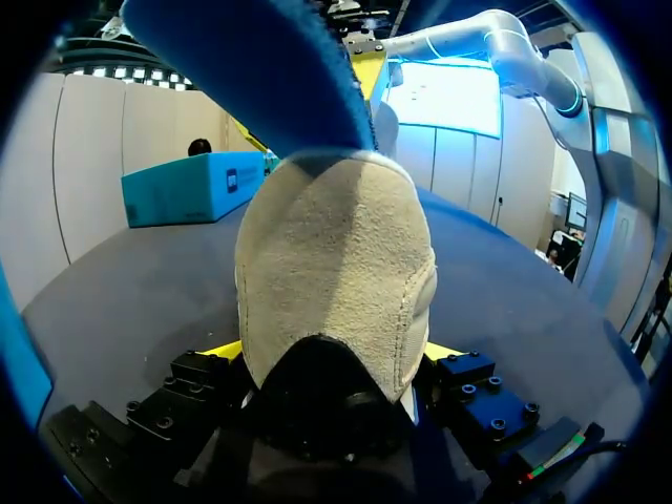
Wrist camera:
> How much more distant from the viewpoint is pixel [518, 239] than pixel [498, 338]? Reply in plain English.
In this image, pixel [518, 239] is behind pixel [498, 338] by roughly 178.3 cm.
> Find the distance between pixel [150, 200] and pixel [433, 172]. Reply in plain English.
The actual distance between pixel [150, 200] and pixel [433, 172] is close to 220.4 cm.
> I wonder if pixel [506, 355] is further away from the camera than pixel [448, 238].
No
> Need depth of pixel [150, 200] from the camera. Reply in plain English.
In this image, the depth of pixel [150, 200] is roughly 36.7 cm.
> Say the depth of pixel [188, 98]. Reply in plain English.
Pixel [188, 98] appears at a camera distance of 164.1 cm.
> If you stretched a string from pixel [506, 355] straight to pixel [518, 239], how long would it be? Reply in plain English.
Measured in 3D, the distance from pixel [506, 355] to pixel [518, 239] is 271.2 cm.
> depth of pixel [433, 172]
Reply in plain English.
From where the picture was taken, pixel [433, 172] is about 192.2 cm away.
